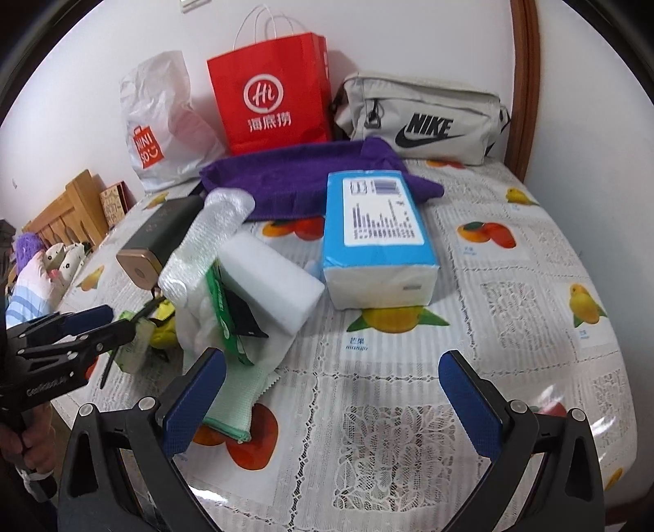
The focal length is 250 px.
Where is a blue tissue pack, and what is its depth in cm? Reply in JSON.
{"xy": [380, 261], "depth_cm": 18.2}
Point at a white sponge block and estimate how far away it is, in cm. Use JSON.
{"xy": [264, 278], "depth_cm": 17.3}
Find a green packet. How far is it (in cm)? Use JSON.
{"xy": [235, 348], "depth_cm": 17.5}
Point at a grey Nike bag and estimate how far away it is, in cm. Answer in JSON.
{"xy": [428, 119], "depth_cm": 38.3}
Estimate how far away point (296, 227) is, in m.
0.313
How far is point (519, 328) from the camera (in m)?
0.184
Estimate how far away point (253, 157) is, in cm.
45.4
